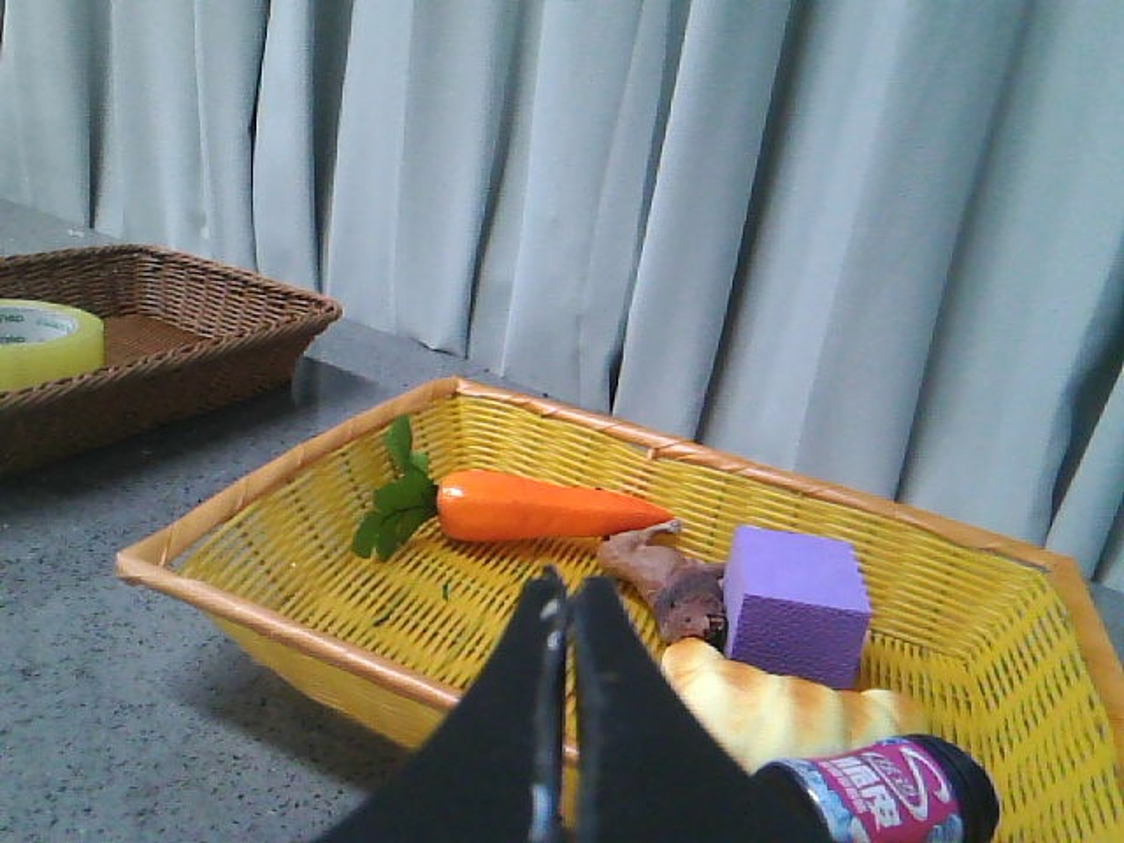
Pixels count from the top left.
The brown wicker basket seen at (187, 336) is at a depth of 0.72 metres.
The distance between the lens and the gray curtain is 0.61 metres.
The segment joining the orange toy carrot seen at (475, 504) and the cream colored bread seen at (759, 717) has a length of 0.20 metres.
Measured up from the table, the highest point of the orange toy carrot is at 0.05 metres.
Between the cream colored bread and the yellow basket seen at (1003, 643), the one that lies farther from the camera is the yellow basket.
